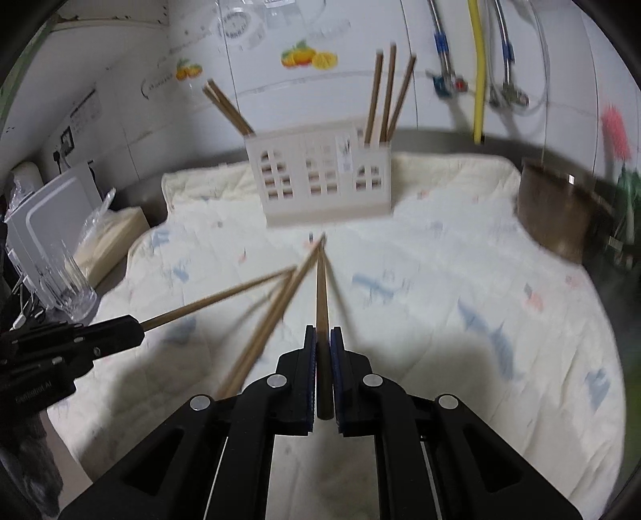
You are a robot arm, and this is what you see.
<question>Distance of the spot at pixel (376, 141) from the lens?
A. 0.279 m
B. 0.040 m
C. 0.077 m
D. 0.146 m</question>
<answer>A</answer>
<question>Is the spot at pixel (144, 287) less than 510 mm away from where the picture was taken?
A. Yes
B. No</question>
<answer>A</answer>
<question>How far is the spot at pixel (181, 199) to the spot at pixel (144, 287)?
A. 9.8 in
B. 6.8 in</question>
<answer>A</answer>
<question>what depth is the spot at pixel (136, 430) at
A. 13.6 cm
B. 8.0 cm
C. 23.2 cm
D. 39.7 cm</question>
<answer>A</answer>
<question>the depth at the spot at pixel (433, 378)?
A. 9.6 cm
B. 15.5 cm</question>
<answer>B</answer>
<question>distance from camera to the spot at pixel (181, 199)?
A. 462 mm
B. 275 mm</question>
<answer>A</answer>
